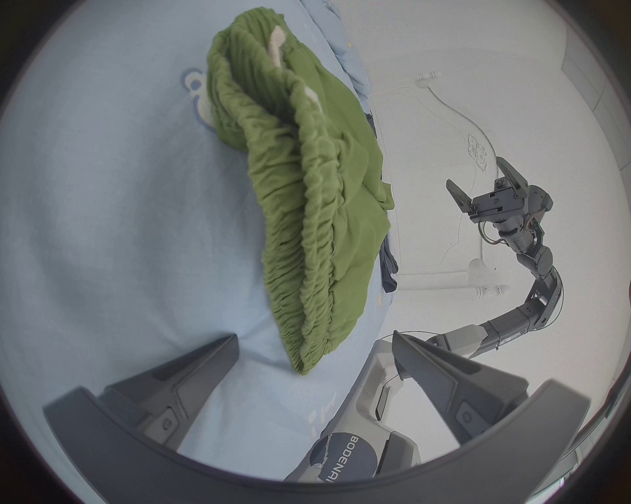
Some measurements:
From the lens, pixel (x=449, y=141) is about sixty-six centimetres away.
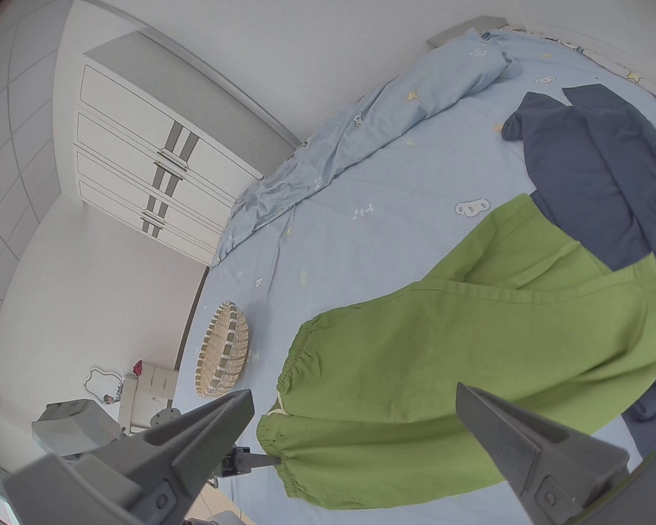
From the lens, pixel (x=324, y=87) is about one hundred twenty-seven centimetres away.
